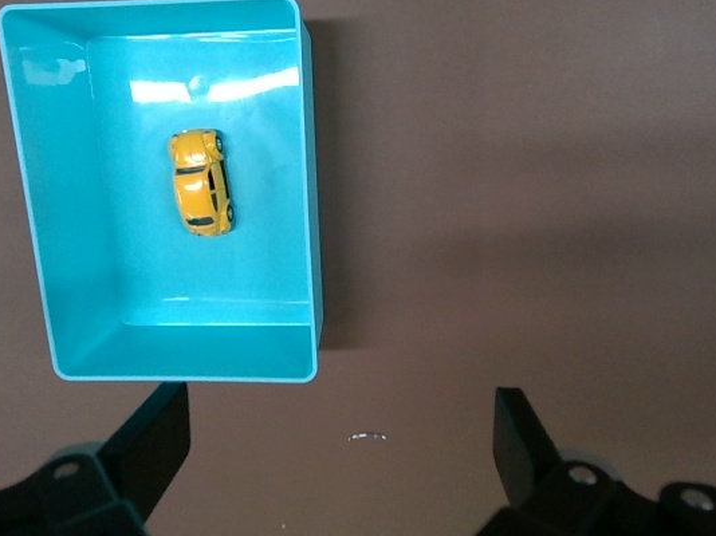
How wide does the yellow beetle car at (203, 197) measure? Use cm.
4.7 centimeters

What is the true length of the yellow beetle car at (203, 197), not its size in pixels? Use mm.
102 millimeters

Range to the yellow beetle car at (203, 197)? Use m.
0.493 meters

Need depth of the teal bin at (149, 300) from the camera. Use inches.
21.8 inches

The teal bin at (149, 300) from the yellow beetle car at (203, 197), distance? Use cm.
14.7 centimeters

